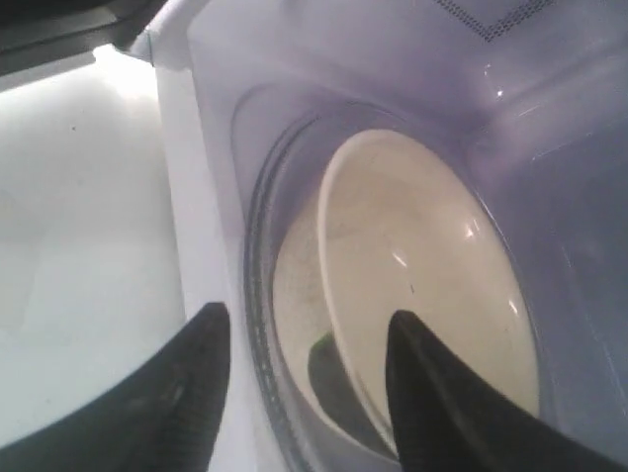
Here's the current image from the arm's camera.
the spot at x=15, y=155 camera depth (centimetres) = 18.0
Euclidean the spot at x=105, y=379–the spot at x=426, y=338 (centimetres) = 12.5
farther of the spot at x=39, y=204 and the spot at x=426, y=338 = spot at x=39, y=204
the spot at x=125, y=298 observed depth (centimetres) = 19.1
